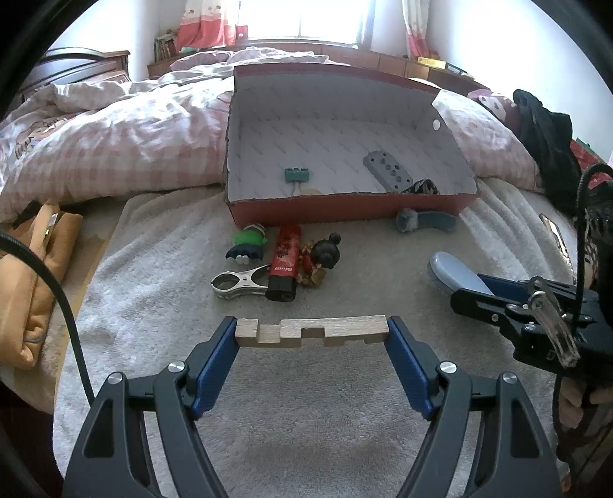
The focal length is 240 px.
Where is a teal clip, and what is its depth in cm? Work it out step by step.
Position in the image: (297, 175)
Edges: (284, 175), (309, 175)
Apparent size = 309 - 284 = 25 px
True size: about 2.7 cm
Depth = focal length * true size / apparent size = 240 * 2.7 / 25 = 25.9 cm
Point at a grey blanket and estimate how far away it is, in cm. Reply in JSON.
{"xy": [306, 441], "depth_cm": 10.5}
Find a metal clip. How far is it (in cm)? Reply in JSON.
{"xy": [238, 282], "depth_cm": 17.0}
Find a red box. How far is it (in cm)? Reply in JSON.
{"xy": [345, 211], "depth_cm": 21.3}
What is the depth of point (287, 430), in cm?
10.9
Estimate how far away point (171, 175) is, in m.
0.236
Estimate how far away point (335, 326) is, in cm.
11.0
